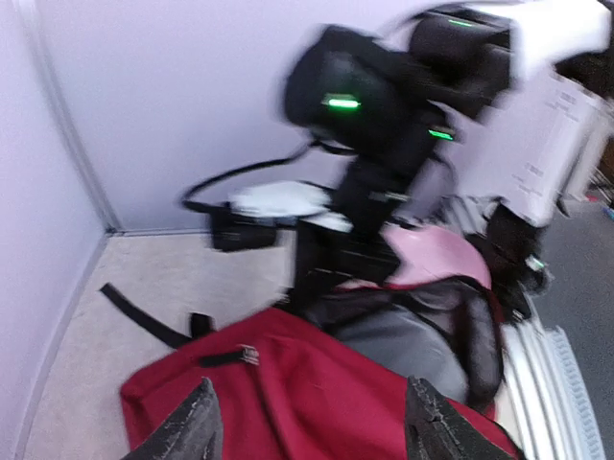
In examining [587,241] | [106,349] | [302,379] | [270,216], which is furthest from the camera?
[587,241]

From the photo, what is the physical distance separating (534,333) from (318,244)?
0.41 meters

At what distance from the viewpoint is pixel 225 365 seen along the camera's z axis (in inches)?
11.52

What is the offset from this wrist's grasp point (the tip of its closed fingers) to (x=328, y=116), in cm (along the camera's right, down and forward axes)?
(1.1, -11.8, 9.7)

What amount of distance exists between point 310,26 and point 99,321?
23.11 inches

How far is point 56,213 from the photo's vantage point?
497mm

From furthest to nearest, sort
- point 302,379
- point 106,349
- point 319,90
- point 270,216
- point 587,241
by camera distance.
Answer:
point 587,241, point 106,349, point 302,379, point 270,216, point 319,90

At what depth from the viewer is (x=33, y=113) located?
41.9cm

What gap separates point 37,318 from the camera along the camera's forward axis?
1.415 feet

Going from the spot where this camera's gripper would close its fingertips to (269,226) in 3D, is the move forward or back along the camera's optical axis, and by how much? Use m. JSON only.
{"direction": "forward", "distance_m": 0.136}

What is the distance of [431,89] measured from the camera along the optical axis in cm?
18.8

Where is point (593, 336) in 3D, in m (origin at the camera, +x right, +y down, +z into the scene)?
(0.466, 0.174, 0.396)

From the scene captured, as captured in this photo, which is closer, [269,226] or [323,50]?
[323,50]

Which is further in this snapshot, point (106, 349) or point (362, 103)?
point (106, 349)

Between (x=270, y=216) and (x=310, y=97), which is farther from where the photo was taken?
(x=270, y=216)

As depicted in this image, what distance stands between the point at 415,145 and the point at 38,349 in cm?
62.4

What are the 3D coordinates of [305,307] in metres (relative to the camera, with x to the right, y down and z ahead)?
(-0.002, 0.069, 0.301)

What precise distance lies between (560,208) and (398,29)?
53.8cm

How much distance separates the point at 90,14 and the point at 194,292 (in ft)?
1.69

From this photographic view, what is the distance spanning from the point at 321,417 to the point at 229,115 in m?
0.49

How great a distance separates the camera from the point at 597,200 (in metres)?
0.64

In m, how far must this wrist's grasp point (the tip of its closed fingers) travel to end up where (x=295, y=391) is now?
0.18

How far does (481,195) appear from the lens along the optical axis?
658mm

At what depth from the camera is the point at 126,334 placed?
0.47m

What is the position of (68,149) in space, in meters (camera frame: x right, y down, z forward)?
(-0.460, -0.155, 0.526)

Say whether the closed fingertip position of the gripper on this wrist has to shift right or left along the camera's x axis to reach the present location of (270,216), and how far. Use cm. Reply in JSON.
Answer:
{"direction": "left", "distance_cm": 2.7}

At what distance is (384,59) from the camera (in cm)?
18.4
